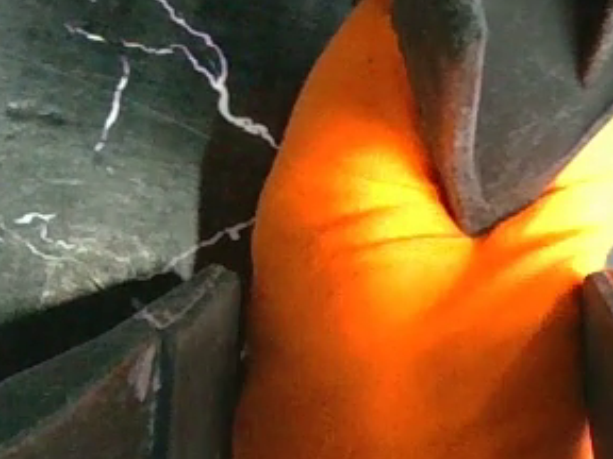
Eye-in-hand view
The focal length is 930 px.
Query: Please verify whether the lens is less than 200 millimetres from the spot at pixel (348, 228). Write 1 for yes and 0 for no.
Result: 1
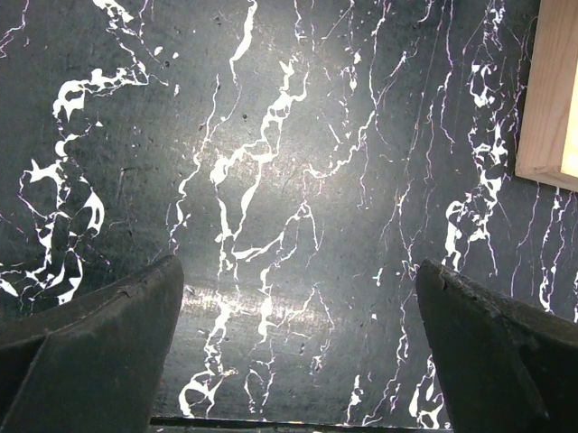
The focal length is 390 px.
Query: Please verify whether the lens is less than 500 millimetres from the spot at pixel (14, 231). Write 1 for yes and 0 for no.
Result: 1
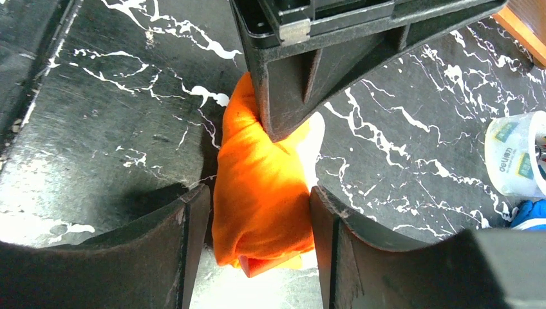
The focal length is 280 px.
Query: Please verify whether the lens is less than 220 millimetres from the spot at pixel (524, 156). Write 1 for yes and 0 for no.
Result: 0
